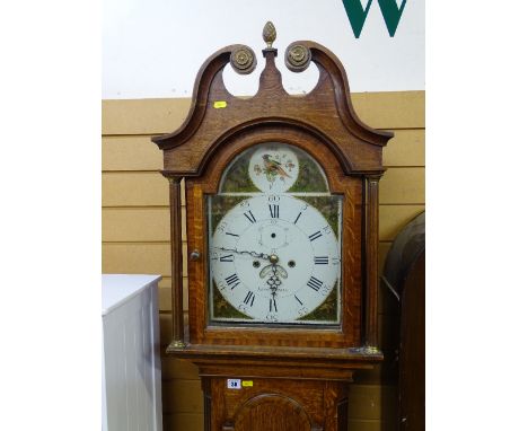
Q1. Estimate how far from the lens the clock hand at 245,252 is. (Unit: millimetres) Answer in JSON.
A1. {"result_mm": 1497}

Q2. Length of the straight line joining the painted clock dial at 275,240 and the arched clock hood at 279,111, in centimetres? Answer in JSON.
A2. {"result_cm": 32.9}

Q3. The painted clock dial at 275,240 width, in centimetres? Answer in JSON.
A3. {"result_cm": 33.0}

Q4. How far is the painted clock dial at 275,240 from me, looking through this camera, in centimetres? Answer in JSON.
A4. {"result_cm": 148.9}

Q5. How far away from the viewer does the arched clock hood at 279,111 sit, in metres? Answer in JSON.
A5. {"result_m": 1.427}

